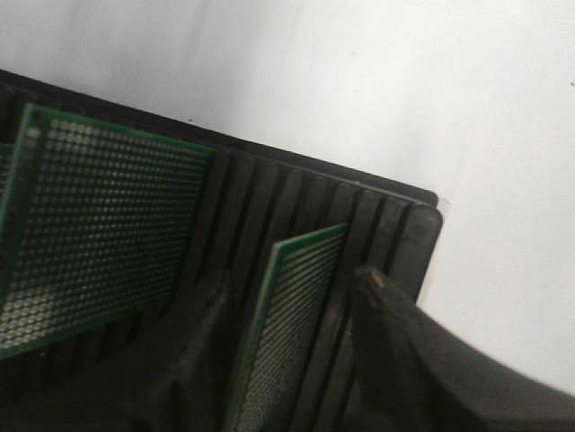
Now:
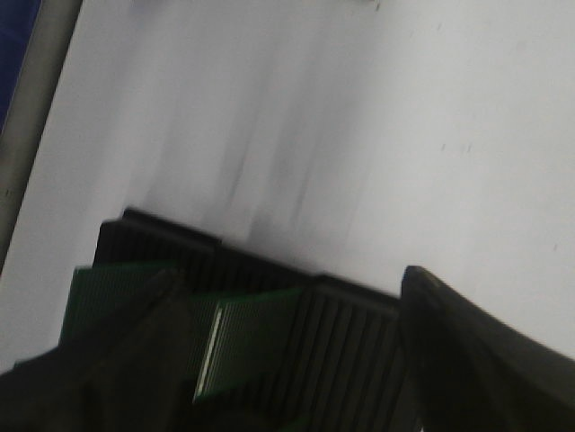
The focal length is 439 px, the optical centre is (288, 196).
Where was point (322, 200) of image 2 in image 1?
[239, 19]
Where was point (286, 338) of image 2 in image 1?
[187, 233]
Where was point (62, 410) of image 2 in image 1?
on the gripper
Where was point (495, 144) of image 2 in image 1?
out of view
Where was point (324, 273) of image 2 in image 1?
[244, 137]
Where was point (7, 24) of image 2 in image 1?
out of view
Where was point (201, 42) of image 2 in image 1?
out of view
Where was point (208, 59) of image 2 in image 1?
out of view
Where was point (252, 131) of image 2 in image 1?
out of view
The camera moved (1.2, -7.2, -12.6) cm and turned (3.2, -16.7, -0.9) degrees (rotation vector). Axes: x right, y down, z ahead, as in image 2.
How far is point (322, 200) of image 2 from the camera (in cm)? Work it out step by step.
Match in image 1: (239, 19)
Lens distortion: small
Corrected for the turn = (239, 19) rotated by (-3.2, 16.7, 0.9) degrees = (370, 46)
Disparity in y = 46 - 200 = -154 px
Pixels from centre = 46 - 196 = -150 px
Depth = (focal length * move down - pixels from centre * move ahead) / disparity = (439 * (-7.2) - (-150) * (-12.6)) / (-154) = (-3160.8 - 1890) / (-154) = -5050.8 / (-154) = 32.8 cm
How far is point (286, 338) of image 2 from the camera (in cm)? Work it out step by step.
Match in image 1: (187, 233)
Lens distortion: small
Corrected for the turn = (187, 233) rotated by (-3.2, 16.7, 0.9) degrees = (316, 256)
Disparity in y = 256 - 338 = -82 px
Pixels from centre = 256 - 196 = 60 px
Depth = (focal length * move down - pixels from centre * move ahead) / disparity = (439 * (-7.2) - 60 * (-12.6)) / (-82) = (-3160.8 - (-756)) / (-82) = -2404.8 / (-82) = 29.3 cm
